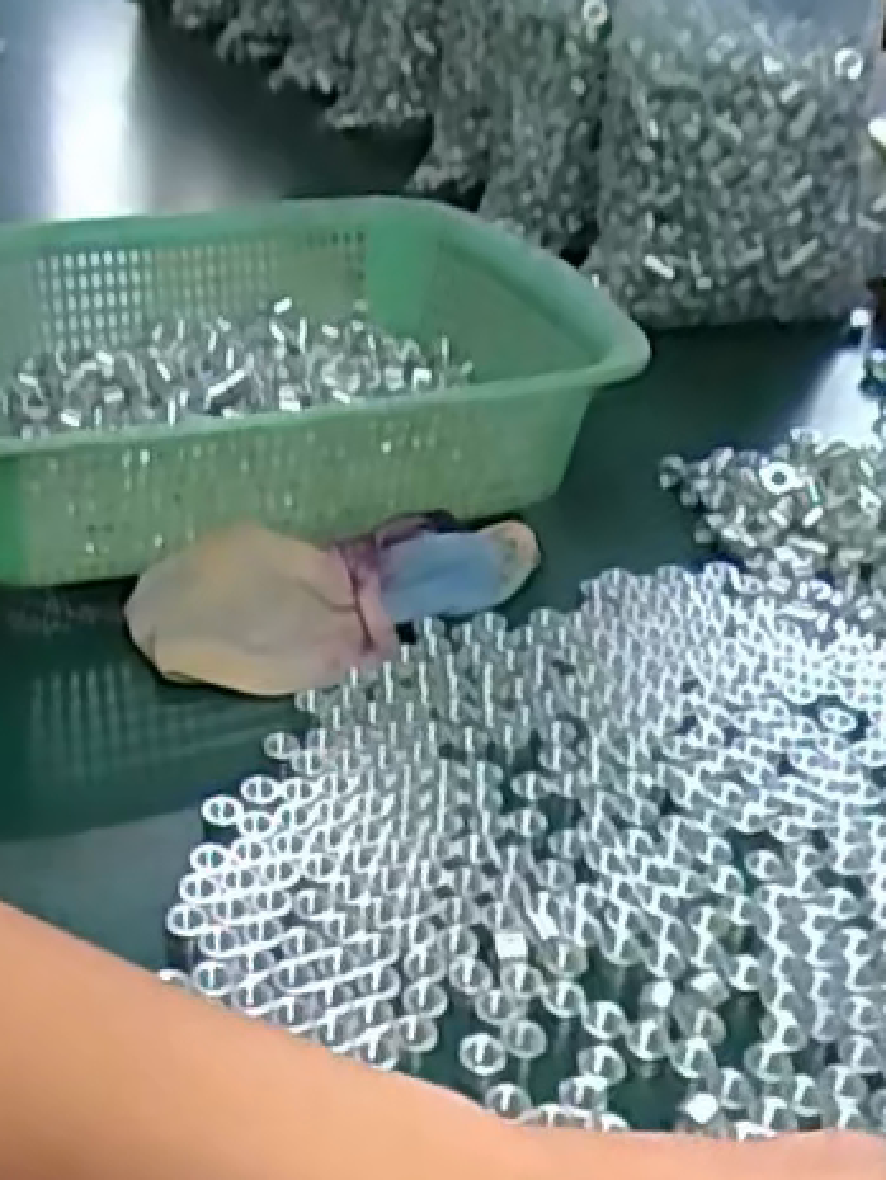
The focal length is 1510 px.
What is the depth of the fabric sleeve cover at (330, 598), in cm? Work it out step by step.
Edge pixels: (123, 608), (517, 593)
Real span ≈ 14.2 cm
Span in the image = √((517 − 123)² + (608 − 593)²) = 394 px
Distance from the camera = focal length × real span / span in the image = 1510 × 14.2 / 394 = 54.4 cm
